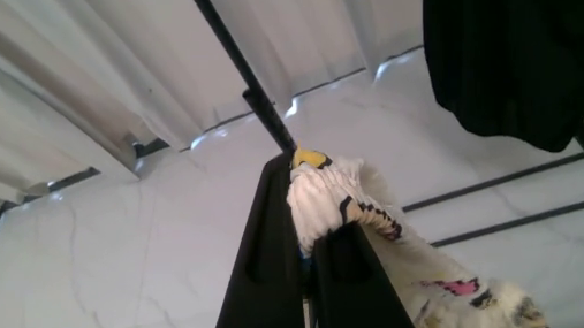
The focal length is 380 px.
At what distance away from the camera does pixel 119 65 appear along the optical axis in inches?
56.41

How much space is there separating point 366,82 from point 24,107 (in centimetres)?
142.9

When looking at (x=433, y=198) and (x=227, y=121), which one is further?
(x=227, y=121)

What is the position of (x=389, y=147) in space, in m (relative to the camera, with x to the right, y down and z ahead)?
(0.360, -0.058, 1.420)

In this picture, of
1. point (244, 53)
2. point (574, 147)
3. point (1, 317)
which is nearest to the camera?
point (574, 147)

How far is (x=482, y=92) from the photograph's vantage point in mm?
799

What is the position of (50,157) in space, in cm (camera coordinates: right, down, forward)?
(-125.4, -3.7, 184.5)

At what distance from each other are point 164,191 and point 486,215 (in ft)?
4.368

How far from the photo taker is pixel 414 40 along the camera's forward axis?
1.599m

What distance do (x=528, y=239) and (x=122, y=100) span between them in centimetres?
152.6

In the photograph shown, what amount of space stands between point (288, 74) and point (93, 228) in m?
1.221

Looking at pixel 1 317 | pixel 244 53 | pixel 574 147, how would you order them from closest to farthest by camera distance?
pixel 574 147, pixel 244 53, pixel 1 317

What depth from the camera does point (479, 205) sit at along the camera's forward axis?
1179 mm

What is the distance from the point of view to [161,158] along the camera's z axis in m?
1.889

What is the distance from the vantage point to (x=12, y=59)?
137.3 centimetres

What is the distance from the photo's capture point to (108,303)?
59.20 inches

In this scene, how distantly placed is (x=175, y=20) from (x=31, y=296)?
1491 mm

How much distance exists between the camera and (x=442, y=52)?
810 millimetres

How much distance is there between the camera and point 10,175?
6.326ft

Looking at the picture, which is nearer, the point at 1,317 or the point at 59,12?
the point at 59,12

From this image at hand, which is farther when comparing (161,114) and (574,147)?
(161,114)

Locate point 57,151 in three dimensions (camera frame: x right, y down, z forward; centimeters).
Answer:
(-119.8, -6.6, 181.9)

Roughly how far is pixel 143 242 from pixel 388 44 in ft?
4.465
